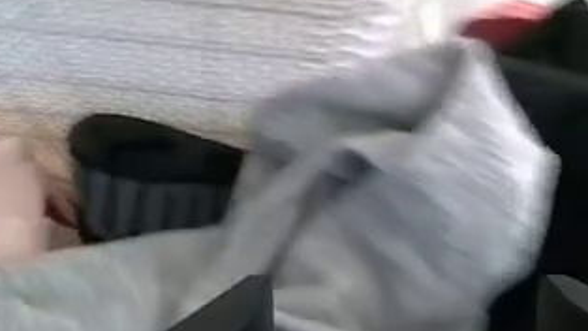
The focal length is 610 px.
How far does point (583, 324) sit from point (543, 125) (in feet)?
0.41

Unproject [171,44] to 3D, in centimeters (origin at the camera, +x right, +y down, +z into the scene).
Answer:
(-3.5, -3.5, 18.2)

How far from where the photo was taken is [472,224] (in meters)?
0.16

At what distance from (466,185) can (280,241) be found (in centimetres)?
5.6

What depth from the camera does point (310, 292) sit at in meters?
0.17

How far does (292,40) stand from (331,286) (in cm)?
7.2

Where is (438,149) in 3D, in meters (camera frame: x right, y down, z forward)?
(0.038, -0.004, 0.156)

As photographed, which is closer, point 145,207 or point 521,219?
point 521,219

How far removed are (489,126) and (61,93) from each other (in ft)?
0.45

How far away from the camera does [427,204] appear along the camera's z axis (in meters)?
0.16

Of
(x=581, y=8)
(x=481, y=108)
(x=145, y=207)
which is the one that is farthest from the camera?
(x=581, y=8)

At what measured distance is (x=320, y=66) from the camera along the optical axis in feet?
0.61

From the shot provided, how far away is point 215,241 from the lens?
0.19m

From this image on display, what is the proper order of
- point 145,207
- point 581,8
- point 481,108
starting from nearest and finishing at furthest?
1. point 481,108
2. point 145,207
3. point 581,8

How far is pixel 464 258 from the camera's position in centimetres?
16.0

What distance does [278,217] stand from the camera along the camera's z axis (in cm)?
17.8

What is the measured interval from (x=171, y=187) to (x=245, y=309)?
11.3 centimetres

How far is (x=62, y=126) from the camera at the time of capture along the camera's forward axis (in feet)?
0.73

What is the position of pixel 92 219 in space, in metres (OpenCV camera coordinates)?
(-0.064, 0.018, 0.202)

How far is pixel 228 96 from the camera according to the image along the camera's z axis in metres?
0.21

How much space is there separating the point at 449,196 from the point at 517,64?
78mm

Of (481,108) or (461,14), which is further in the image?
(461,14)
